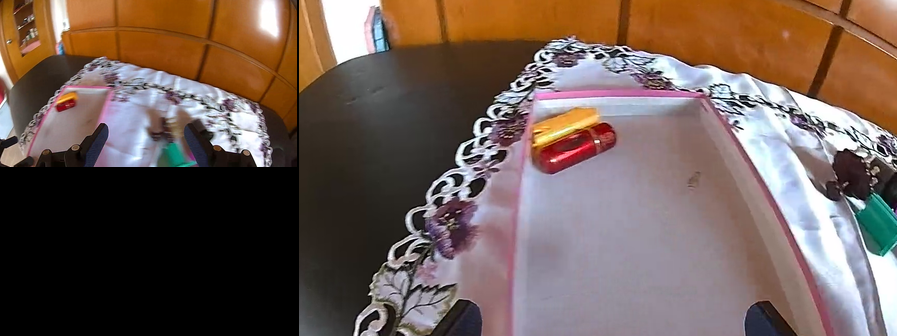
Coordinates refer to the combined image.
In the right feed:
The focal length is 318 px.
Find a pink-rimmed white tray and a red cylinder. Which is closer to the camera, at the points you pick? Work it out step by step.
Pink-rimmed white tray: at (658, 253), depth ≈ 21.5 cm
Red cylinder: at (576, 154), depth ≈ 25.7 cm
Comparison: 21.5 < 25.7
Closer: pink-rimmed white tray
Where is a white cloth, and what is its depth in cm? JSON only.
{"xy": [848, 262], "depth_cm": 22.4}
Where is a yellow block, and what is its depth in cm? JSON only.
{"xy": [564, 121], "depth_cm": 27.2}
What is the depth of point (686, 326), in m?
0.18
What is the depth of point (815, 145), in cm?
33.7
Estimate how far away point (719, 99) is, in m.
0.38
